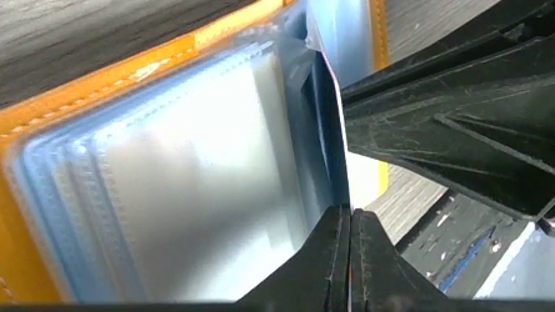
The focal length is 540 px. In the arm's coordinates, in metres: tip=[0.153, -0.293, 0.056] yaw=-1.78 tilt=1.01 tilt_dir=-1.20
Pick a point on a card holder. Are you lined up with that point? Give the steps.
Card holder: pixel (35, 181)
Spot straight below the gripper: (269, 189)
Gap right in the image ≈ -0.062 m
Gap up in the image ≈ 0.025 m
Image right, in the arm's axes = (cos(yaw), sin(yaw)) = (cos(-1.78), sin(-1.78)) = (-0.208, -0.978)
Image up, in the arm's axes = (-sin(yaw), cos(yaw)) = (0.978, -0.208)
Move = gap right × image right + gap up × image up = -0.062 × (-0.208, -0.978) + 0.025 × (0.978, -0.208) = (0.037, 0.055) m
Goal = tip + move = (0.153, -0.293) + (0.037, 0.055) = (0.190, -0.238) m
Distance to move = √(0.037² + 0.055²) = 0.066 m
Lined up (within 0.02 m)? 0.066 ≥ 0.02, so no
